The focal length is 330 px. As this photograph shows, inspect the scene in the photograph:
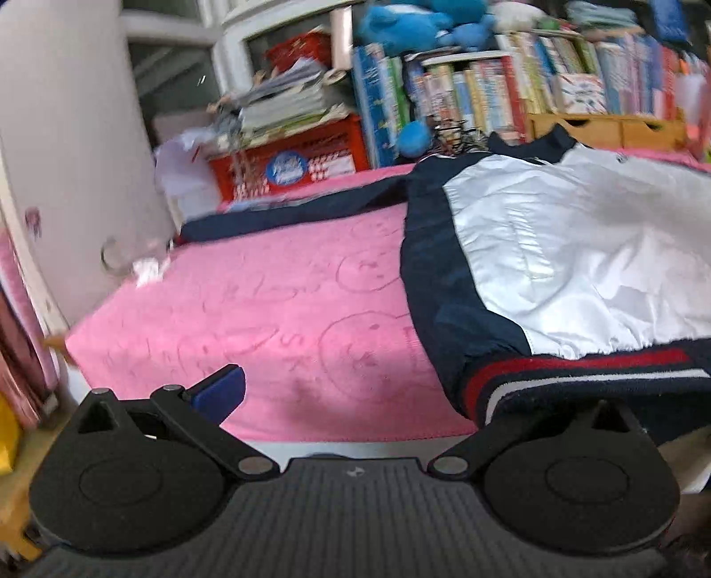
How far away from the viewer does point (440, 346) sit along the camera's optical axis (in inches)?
5.79

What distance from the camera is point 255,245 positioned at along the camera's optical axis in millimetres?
395

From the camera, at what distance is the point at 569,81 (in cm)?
47.8

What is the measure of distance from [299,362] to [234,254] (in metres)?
0.237

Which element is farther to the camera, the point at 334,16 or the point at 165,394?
the point at 334,16

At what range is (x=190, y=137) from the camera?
1.758ft

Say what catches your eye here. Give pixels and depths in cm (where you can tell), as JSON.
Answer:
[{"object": "blanket", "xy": [275, 312], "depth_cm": 23.0}, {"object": "jacket", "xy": [556, 266]}, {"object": "red crate", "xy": [289, 164], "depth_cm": 67.4}]

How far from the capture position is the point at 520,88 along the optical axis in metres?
0.567

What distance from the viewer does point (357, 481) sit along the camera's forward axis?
5.5 centimetres

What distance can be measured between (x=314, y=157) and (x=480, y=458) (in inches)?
26.89

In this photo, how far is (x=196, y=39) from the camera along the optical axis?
0.615 m

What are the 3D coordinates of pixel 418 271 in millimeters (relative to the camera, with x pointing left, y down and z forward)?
(-40, -11, 201)

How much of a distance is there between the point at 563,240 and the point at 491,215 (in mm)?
72

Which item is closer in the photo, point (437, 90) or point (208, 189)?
point (437, 90)

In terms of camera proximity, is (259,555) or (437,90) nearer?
(259,555)

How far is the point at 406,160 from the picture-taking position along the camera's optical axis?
0.635 m

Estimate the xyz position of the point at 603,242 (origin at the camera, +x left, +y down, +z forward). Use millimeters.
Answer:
(-169, -32, 177)

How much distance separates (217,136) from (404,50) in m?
0.449
